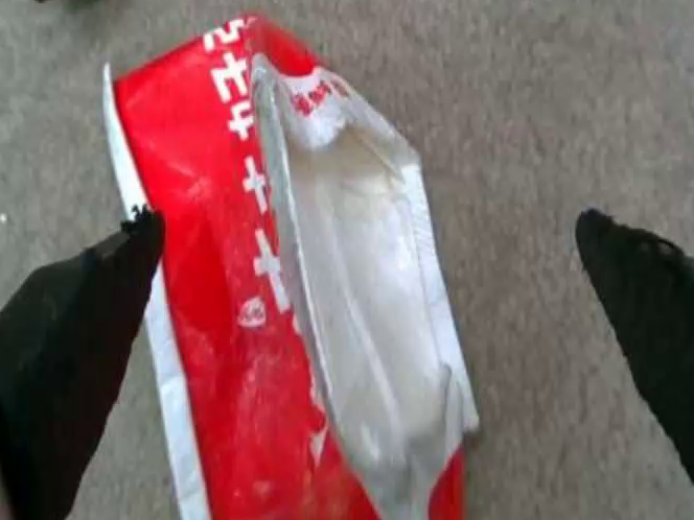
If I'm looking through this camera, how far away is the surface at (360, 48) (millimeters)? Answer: 180 millimeters
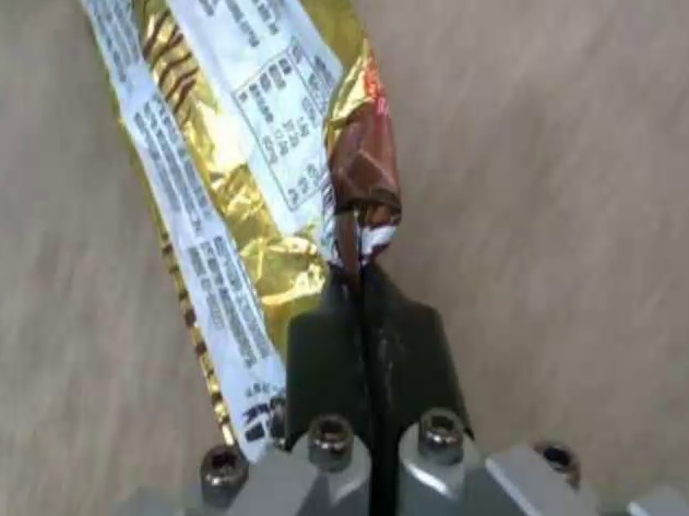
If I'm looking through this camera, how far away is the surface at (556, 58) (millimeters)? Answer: 184 millimeters
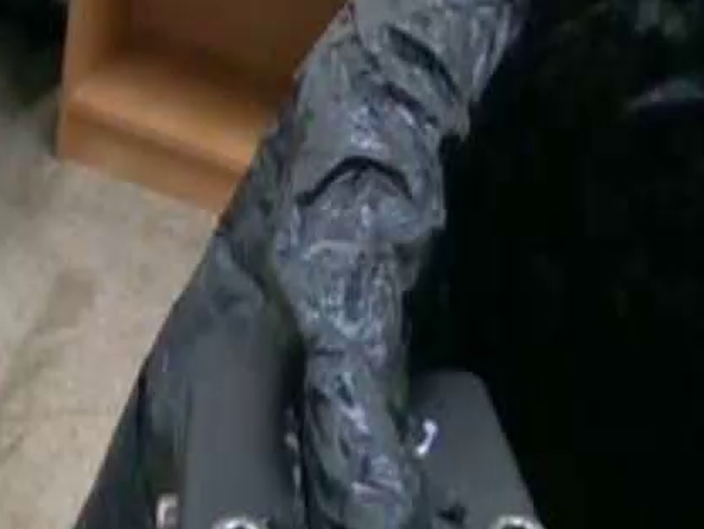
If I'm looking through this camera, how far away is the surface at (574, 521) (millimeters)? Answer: 265 millimeters
